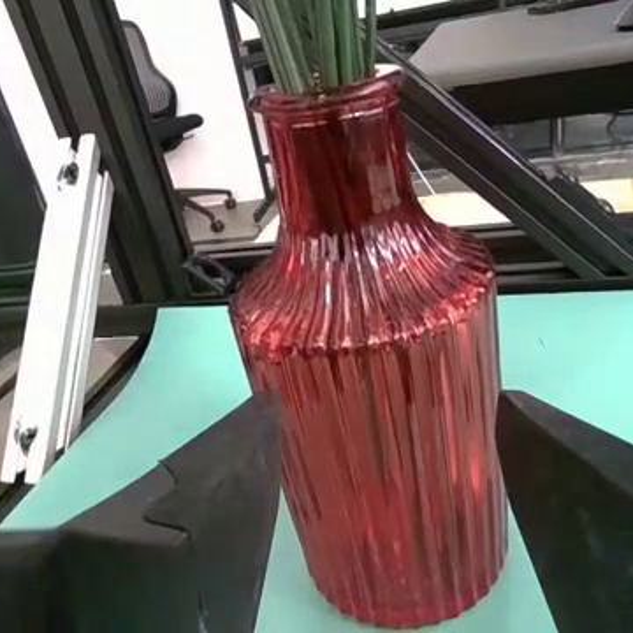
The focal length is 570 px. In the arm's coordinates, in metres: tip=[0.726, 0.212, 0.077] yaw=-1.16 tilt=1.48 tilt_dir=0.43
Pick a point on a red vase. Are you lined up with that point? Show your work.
Red vase: pixel (363, 308)
Spot straight below the gripper: (403, 413)
Error right in the image ~ -0.005 m
Error up in the image ~ 0.006 m
Image right, in the arm's axes = (cos(yaw), sin(yaw)) = (cos(-1.16), sin(-1.16)) = (0.399, -0.917)
Image up, in the arm's axes = (-sin(yaw), cos(yaw)) = (0.917, 0.399)
Move = error right * image right + error up * image up = -0.005 * (0.399, -0.917) + 0.006 * (0.917, 0.399) = (0.004, 0.007) m
New position = tip + move = (0.726, 0.212) + (0.004, 0.007) = (0.730, 0.219) m
Distance to move = sqrt(0.004**2 + 0.007**2) = 0.008 m
Lined up (within 0.02 m)? 0.008 < 0.02, so yes
